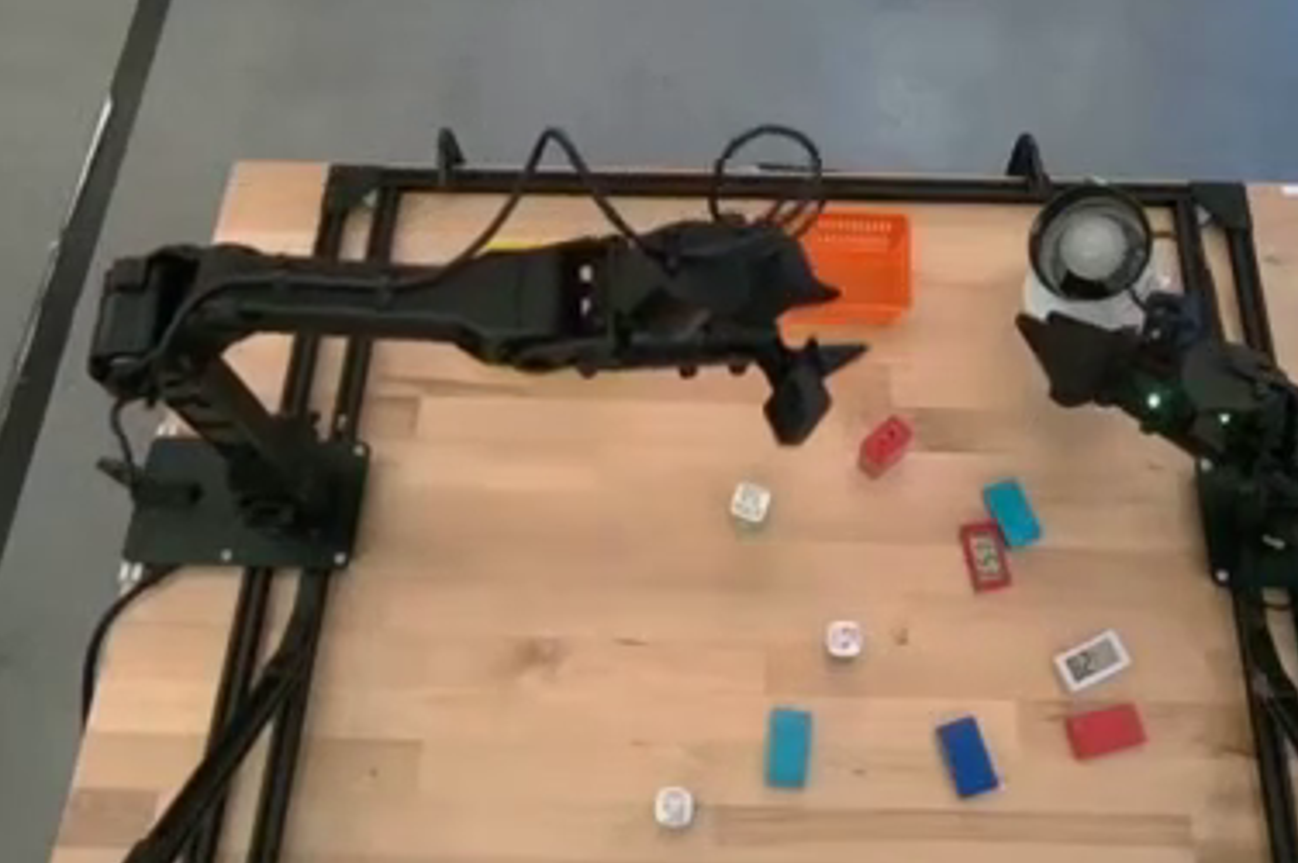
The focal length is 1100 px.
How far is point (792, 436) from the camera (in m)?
0.750
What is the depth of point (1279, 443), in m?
0.849
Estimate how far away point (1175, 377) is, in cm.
90.2
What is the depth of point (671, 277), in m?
0.652
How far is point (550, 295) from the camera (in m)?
0.690
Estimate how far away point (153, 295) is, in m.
0.689
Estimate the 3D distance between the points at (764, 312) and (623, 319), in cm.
10.3
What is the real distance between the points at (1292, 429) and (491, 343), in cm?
62.0
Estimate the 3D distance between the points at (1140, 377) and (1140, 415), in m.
0.033
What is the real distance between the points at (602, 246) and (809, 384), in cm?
16.4
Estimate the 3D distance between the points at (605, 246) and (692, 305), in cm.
8.7
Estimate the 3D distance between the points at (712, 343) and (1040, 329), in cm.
33.8
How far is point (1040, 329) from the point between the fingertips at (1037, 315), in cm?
5.2
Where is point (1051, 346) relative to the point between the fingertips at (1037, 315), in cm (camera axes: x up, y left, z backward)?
-2.9, 0.2, 5.7
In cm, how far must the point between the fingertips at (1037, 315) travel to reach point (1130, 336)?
8.6
